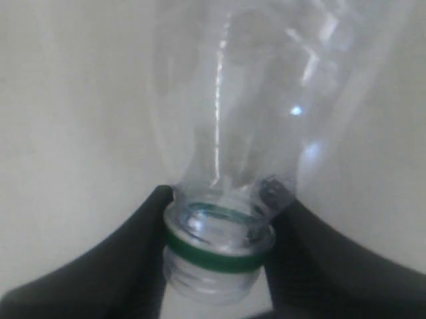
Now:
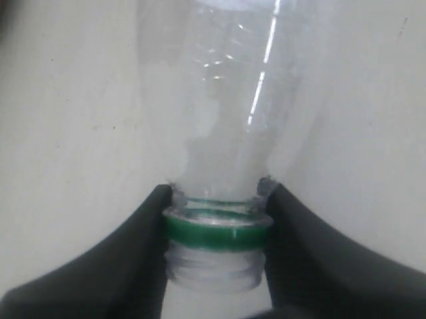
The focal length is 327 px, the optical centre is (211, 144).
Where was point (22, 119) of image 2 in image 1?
out of view
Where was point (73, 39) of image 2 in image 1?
out of view
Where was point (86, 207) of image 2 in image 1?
[13, 231]
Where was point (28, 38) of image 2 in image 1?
out of view
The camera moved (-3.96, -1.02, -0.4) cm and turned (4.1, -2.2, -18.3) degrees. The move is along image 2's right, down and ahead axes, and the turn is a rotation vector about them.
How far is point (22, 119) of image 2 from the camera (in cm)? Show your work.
Same point in image 1: out of view, so can't triangulate
Depth by eye ≈ 19.5 cm
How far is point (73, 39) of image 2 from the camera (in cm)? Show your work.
Same point in image 1: out of view, so can't triangulate
Depth by eye ≈ 18.6 cm
